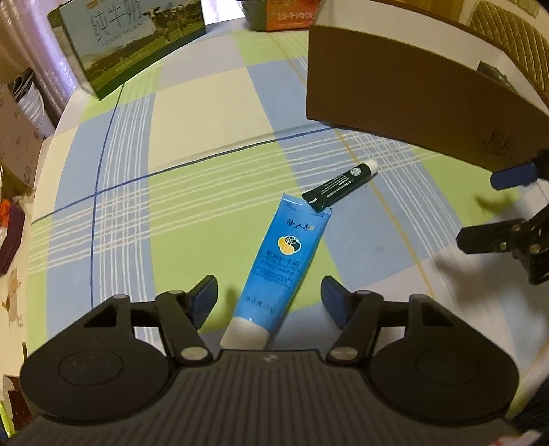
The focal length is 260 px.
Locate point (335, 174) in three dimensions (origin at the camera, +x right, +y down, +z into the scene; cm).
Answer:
(6.3, -4.2, 24.0)

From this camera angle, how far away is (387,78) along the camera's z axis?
195 millimetres

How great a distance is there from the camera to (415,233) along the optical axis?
0.666 feet

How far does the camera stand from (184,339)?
2.60 inches

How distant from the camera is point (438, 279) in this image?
0.180 m

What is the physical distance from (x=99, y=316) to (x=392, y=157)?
280mm

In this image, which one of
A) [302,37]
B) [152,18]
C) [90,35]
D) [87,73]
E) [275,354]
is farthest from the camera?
[302,37]

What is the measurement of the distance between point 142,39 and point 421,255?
1.677 ft

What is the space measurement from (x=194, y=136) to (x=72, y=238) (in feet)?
0.596

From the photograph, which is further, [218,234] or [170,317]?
[218,234]

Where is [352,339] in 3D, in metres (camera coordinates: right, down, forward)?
(0.024, 0.036, 0.065)

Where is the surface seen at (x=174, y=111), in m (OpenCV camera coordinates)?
(-0.126, -0.139, 0.297)

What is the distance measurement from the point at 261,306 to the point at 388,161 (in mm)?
195

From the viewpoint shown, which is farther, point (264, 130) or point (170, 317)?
point (264, 130)

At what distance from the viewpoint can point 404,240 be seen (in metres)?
0.201

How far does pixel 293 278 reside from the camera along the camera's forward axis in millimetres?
176

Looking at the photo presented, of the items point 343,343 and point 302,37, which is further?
point 302,37

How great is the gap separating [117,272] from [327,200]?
7.87 inches

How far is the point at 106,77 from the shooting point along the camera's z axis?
31.5 cm

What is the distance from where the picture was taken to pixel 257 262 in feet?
0.594

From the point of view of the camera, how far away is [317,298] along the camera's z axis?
182 mm

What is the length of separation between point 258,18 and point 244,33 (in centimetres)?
4.7

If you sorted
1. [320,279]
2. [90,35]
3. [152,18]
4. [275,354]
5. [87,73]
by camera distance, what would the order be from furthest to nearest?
[152,18] > [87,73] > [90,35] > [320,279] > [275,354]
